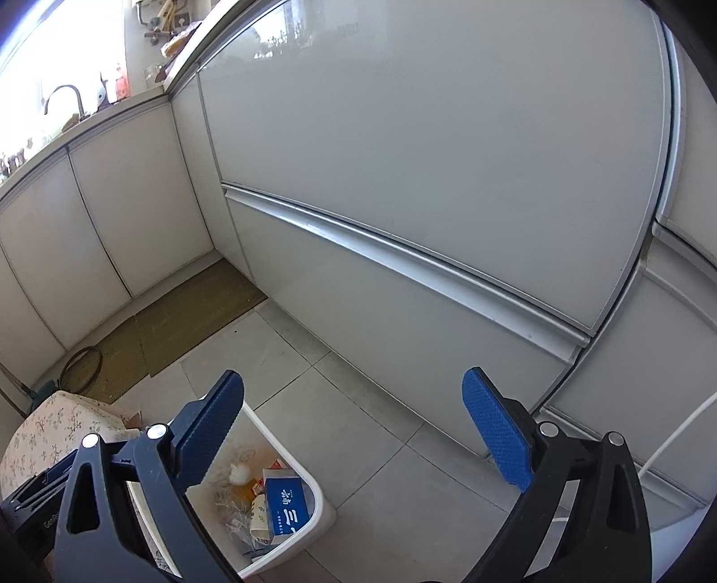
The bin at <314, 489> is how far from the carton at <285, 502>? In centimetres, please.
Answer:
15.7 cm
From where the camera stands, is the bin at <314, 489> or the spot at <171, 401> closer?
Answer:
the bin at <314, 489>
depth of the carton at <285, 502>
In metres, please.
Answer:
0.324 m
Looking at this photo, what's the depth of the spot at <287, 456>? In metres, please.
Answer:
0.264 m
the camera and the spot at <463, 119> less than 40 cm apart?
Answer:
yep
